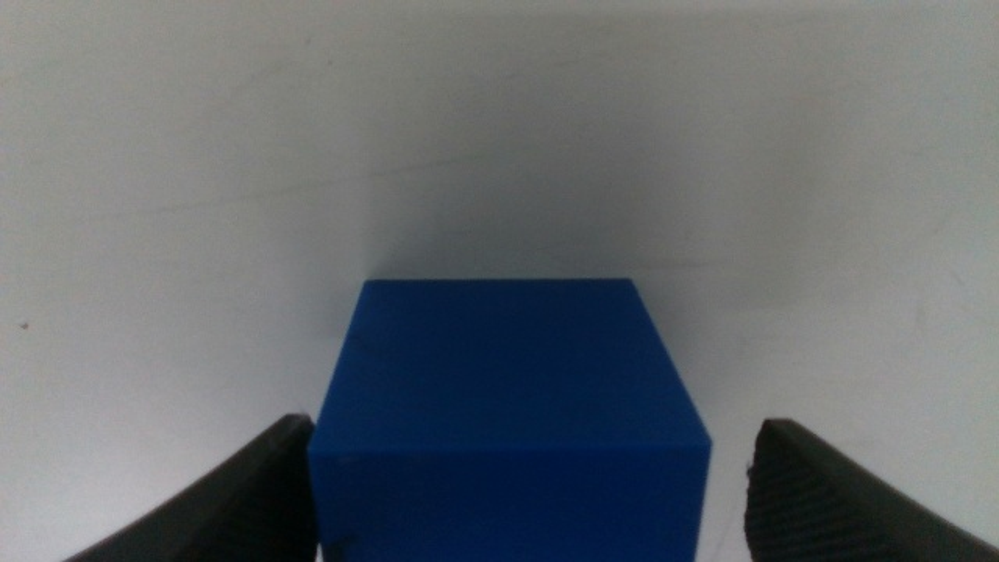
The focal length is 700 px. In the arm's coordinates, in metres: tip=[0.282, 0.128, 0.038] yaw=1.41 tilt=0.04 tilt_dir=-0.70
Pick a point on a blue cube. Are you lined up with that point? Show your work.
Blue cube: at (508, 414)
Spot straight below the gripper: (539, 467)
Error right in the image ≈ -0.005 m
Error up in the image ≈ 0.017 m
Image right, in the arm's axes = (cos(yaw), sin(yaw)) = (cos(1.41), sin(1.41)) = (0.160, 0.987)
Image up, in the arm's axes = (-sin(yaw), cos(yaw)) = (-0.987, 0.160)
Move = error right × image right + error up × image up = -0.005 × (0.160, 0.987) + 0.017 × (-0.987, 0.160) = (-0.018, -0.002) m
Goal = tip + move = (0.282, 0.128) + (-0.018, -0.002) = (0.264, 0.126) m
Distance to move = √((-0.018)² + (-0.002)²) = 0.018 m
Lined up (within 0.02 m)? 0.018 < 0.02, so yes
